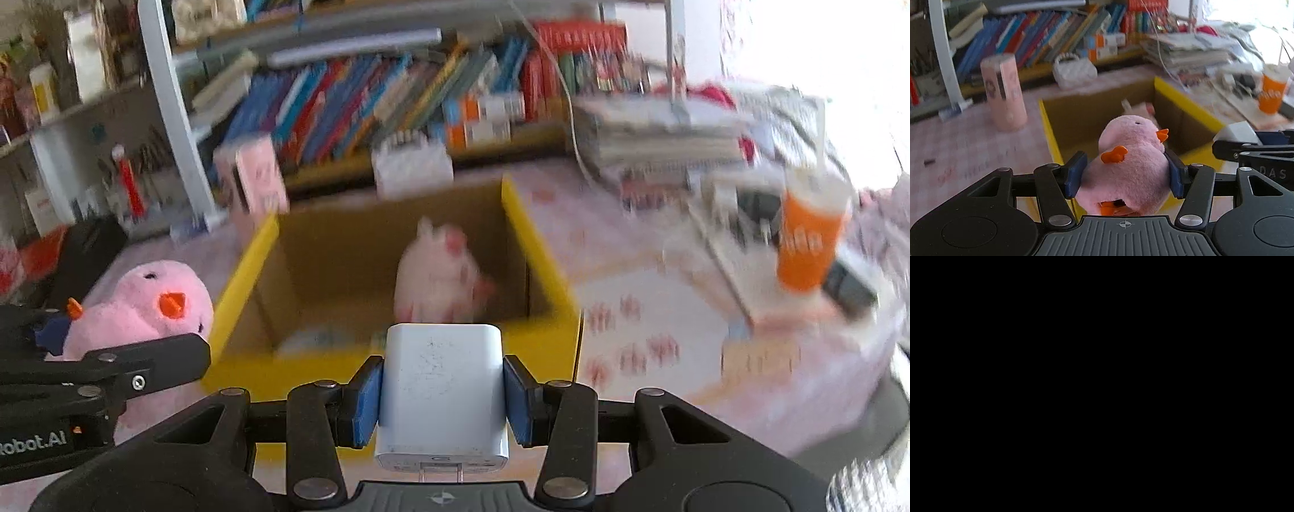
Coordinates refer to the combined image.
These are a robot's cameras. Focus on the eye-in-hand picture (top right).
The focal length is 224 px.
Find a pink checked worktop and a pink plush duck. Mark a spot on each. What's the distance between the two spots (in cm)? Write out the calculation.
Pink checked worktop: at (960, 149), depth ≈ 39.2 cm
Pink plush duck: at (1131, 163), depth ≈ 11.2 cm
Gap across the image ≈ 38.2 cm
Depth gap = 39.2 - 11.2 = 28.0 cm
Distance = sqrt(gap across the image^2 + depth gap^2) = sqrt(38.2^2 + 28.0^2) = 47.4 cm
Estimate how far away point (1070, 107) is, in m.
0.394
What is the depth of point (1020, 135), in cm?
45.5
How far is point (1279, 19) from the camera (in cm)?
210.8
